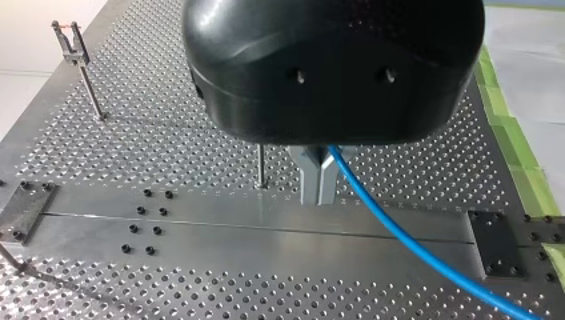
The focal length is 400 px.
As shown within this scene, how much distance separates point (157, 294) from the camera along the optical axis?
0.479 m

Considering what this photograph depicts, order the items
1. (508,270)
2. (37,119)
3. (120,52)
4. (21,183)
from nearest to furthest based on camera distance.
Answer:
(508,270), (21,183), (37,119), (120,52)

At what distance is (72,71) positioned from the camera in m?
0.759

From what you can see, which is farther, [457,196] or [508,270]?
[457,196]

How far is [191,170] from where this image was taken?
607 mm

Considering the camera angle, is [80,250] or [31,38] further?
[31,38]

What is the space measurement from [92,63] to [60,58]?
1185 millimetres

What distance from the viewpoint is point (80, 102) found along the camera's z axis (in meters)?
0.701

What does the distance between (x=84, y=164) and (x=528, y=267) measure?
628mm

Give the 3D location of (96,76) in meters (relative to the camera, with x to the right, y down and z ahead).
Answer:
(-0.352, -0.177, 0.751)

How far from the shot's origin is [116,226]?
53.7 cm

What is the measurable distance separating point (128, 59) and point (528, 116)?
2.447ft

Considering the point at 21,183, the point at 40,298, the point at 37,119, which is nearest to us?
the point at 40,298

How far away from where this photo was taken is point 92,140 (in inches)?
25.26

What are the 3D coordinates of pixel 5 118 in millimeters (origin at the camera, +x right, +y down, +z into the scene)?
(-1143, -222, 1648)

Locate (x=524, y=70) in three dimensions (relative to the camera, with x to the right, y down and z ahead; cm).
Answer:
(47.2, -20.4, 80.8)

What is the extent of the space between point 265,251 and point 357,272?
11.8 cm

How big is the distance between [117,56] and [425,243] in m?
0.658

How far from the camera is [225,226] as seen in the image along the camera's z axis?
0.543m

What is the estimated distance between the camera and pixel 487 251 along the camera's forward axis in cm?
52.3

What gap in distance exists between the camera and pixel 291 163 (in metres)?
0.624

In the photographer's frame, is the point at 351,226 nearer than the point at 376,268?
No

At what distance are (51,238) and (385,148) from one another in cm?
49.3
